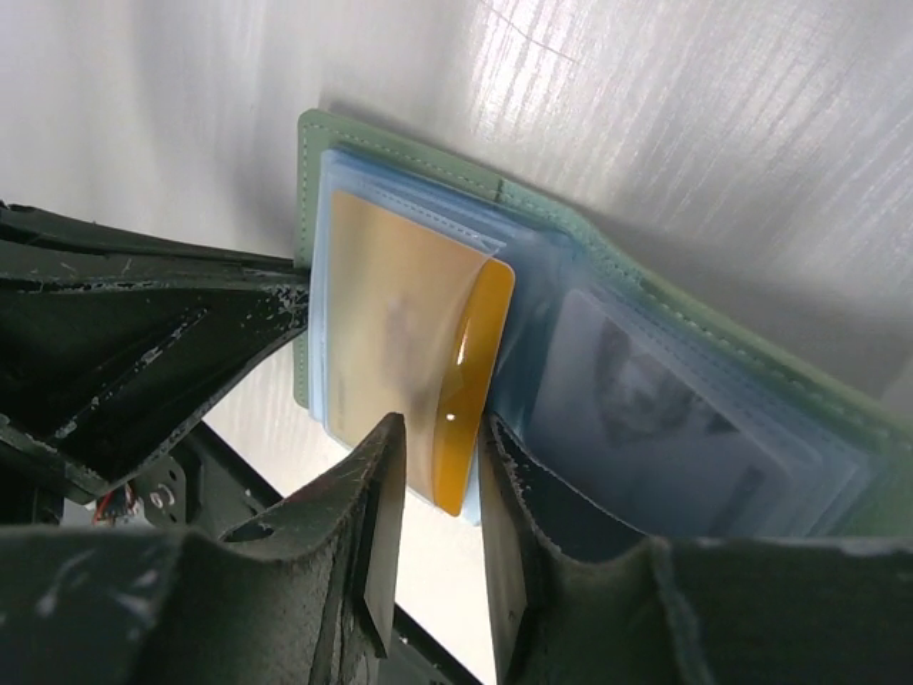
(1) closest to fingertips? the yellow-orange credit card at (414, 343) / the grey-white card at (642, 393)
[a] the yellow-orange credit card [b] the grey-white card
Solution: a
